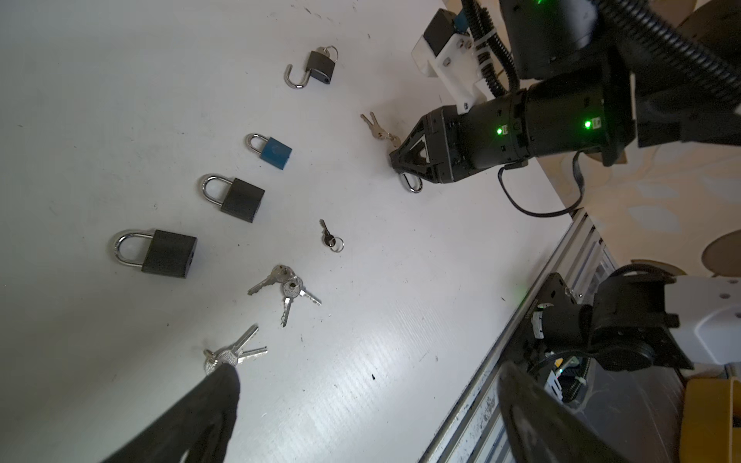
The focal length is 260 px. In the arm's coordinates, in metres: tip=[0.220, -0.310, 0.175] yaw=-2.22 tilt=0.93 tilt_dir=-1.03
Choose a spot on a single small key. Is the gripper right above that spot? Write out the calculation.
Single small key: at (328, 236)
Going straight down, the gripper lands at: (283, 357)
Error right in the picture ≈ 0.032 m
Error up in the picture ≈ 0.108 m
Picture right, in the arm's axes = (cos(yaw), sin(yaw)) = (cos(-2.22), sin(-2.22)) = (-0.605, -0.797)
Picture up, in the arm's axes = (-sin(yaw), cos(yaw)) = (0.797, -0.605)
Move = error right * picture right + error up * picture up = 0.032 * (-0.605, -0.797) + 0.108 * (0.797, -0.605) = (0.067, -0.091) m
New position = tip + move = (0.220, -0.310) + (0.067, -0.091) = (0.287, -0.401) m
Length of the move = sqrt(0.067^2 + (-0.091)^2) = 0.113 m
Lined up (within 0.02 m)? 0.113 >= 0.02, so no
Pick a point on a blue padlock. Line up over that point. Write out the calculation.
Blue padlock: at (274, 152)
Going straight down, the gripper lands at: (283, 357)
Error right in the picture ≈ -0.033 m
Error up in the picture ≈ 0.179 m
Picture right, in the arm's axes = (cos(yaw), sin(yaw)) = (cos(-2.22), sin(-2.22)) = (-0.605, -0.797)
Picture up, in the arm's axes = (-sin(yaw), cos(yaw)) = (0.797, -0.605)
Move = error right * picture right + error up * picture up = -0.033 * (-0.605, -0.797) + 0.179 * (0.797, -0.605) = (0.163, -0.082) m
New position = tip + move = (0.220, -0.310) + (0.163, -0.082) = (0.383, -0.392) m
Length of the move = sqrt(0.163^2 + (-0.082)^2) = 0.182 m
Already lined up (within 0.02 m)? 0.182 >= 0.02, so no
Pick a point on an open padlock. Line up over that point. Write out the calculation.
Open padlock: at (318, 66)
Going straight down, the gripper lands at: (283, 357)
Error right in the picture ≈ 0.001 m
Error up in the picture ≈ 0.306 m
Picture right, in the arm's axes = (cos(yaw), sin(yaw)) = (cos(-2.22), sin(-2.22)) = (-0.605, -0.797)
Picture up, in the arm's axes = (-sin(yaw), cos(yaw)) = (0.797, -0.605)
Move = error right * picture right + error up * picture up = 0.001 * (-0.605, -0.797) + 0.306 * (0.797, -0.605) = (0.243, -0.186) m
New position = tip + move = (0.220, -0.310) + (0.243, -0.186) = (0.463, -0.496) m
Length of the move = sqrt(0.243^2 + (-0.186)^2) = 0.306 m
Already lined up (within 0.02 m)? 0.306 >= 0.02, so no
